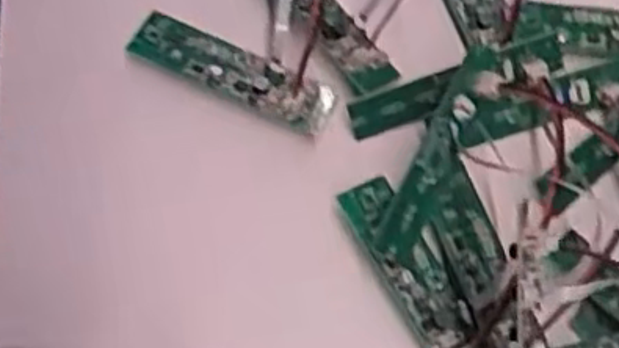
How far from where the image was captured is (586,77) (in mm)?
342

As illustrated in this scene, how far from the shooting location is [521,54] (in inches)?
13.33

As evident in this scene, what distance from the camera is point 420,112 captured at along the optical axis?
1.129 ft

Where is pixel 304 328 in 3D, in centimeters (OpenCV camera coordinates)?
(-0.2, 5.8, 34.8)

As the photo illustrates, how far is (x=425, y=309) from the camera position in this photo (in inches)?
12.48

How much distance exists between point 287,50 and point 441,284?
0.10 metres

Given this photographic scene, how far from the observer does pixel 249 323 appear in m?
0.35

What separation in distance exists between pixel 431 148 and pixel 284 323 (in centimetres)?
8.9

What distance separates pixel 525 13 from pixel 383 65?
0.06m

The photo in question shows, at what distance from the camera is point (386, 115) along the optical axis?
343 mm

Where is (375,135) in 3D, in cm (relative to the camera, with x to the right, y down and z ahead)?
(2.5, -1.5, 34.5)

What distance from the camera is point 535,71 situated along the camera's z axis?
0.34 metres

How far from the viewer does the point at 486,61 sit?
0.33 metres

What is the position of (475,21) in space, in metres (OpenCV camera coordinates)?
(0.065, -0.060, 0.356)

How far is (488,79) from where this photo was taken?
321 mm

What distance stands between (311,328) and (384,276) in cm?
4.5

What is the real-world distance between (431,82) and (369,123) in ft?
0.09
